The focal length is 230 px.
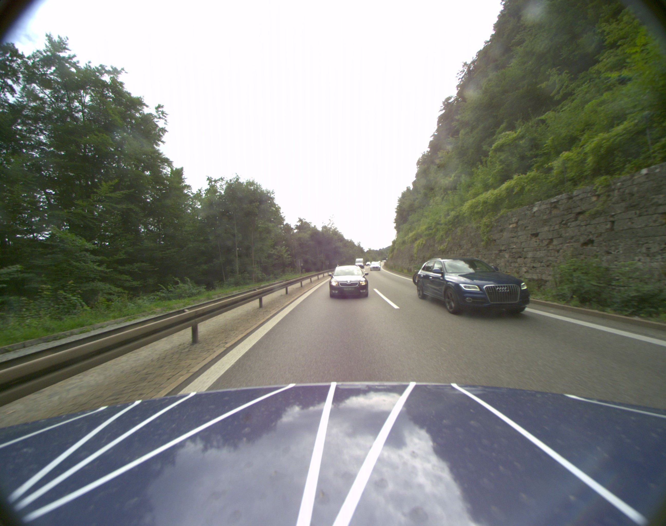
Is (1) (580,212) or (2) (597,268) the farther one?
(1) (580,212)

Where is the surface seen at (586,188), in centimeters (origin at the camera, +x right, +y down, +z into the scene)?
(875, -267, 812)

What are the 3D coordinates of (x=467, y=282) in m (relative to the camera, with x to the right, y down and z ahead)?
(4.40, 0.56, 7.71)

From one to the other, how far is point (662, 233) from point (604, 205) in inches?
69.8

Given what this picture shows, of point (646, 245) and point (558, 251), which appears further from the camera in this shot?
point (558, 251)

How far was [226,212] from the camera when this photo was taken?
85.9 feet

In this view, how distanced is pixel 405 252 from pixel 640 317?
1199 inches

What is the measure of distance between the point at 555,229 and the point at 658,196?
2827 millimetres

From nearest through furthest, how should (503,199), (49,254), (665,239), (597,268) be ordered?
(665,239)
(597,268)
(503,199)
(49,254)

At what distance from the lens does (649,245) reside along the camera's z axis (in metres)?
5.84

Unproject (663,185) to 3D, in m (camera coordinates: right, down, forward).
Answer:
(8.24, -2.01, 5.86)

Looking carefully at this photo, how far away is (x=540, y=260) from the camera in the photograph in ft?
29.6

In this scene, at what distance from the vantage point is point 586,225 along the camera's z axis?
7.55 metres

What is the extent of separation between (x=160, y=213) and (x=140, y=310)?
53.8 feet

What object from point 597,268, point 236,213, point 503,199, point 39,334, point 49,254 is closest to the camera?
point 597,268

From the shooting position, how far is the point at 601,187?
7.26 m

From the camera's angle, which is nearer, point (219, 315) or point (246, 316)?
point (219, 315)

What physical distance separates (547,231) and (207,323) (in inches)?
467

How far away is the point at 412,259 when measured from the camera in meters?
29.3

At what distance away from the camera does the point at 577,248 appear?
7672 mm

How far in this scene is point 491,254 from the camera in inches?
478

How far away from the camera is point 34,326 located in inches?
323

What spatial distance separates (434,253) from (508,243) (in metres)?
9.91
